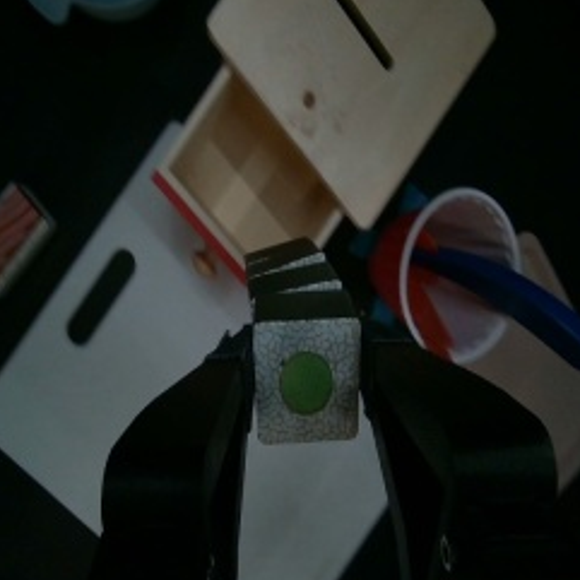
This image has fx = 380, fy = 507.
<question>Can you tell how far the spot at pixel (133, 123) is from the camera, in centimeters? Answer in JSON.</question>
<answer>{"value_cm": 34.2}</answer>
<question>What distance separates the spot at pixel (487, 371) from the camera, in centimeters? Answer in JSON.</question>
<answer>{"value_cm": 44.0}</answer>
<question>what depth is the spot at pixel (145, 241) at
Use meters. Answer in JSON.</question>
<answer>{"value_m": 0.353}</answer>
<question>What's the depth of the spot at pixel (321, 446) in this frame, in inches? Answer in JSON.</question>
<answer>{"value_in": 16.1}</answer>
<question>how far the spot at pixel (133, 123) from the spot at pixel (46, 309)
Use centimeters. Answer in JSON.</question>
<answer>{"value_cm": 15.0}</answer>
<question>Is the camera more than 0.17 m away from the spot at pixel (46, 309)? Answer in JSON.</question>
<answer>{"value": true}</answer>
